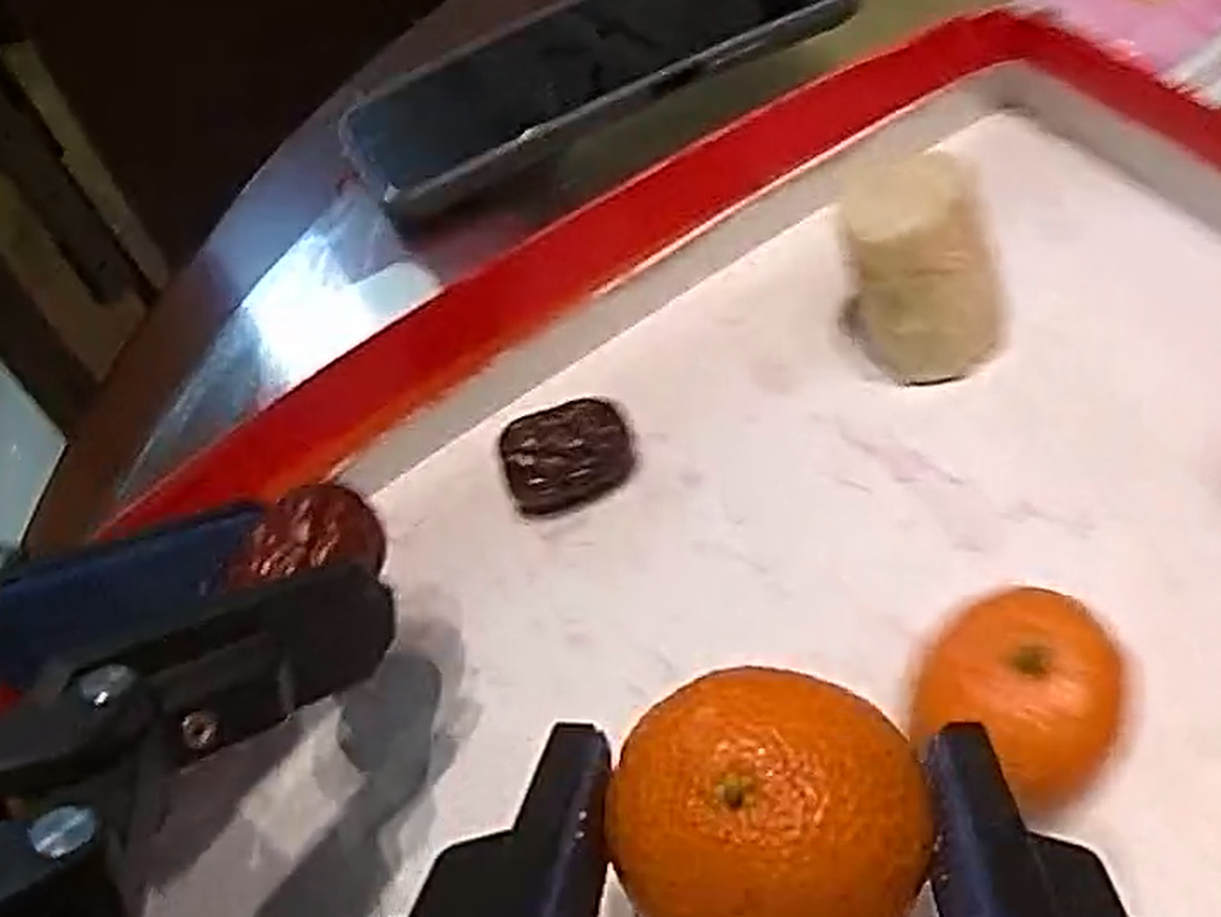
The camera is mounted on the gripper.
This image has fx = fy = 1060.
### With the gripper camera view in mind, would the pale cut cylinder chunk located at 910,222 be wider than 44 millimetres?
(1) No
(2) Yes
1

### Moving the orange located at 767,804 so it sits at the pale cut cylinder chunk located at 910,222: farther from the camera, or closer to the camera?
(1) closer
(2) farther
2

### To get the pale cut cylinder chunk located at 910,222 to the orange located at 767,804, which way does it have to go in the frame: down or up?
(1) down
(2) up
1

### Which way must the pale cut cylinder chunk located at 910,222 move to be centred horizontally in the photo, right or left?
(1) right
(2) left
2

